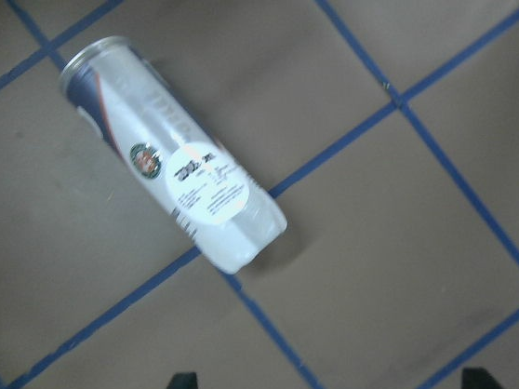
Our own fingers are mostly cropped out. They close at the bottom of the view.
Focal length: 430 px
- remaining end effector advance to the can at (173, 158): 18.8 cm
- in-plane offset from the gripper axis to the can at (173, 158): 10.9 cm left, 9.1 cm up
